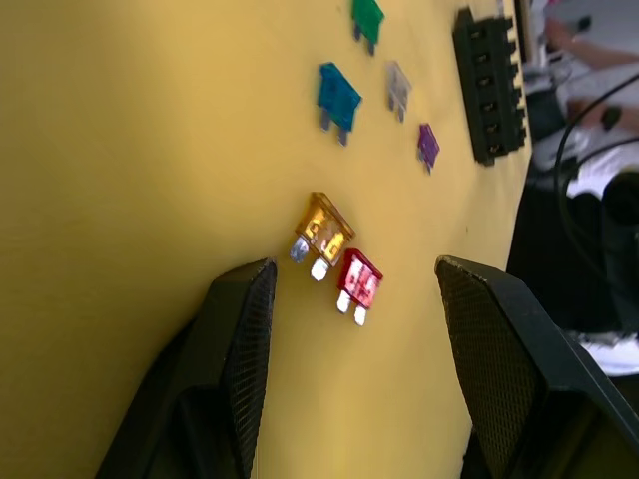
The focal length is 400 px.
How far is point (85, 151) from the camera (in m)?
0.063
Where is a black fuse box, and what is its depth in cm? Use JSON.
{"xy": [488, 83], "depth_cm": 25.2}
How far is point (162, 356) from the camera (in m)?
0.071
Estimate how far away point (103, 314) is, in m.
0.063
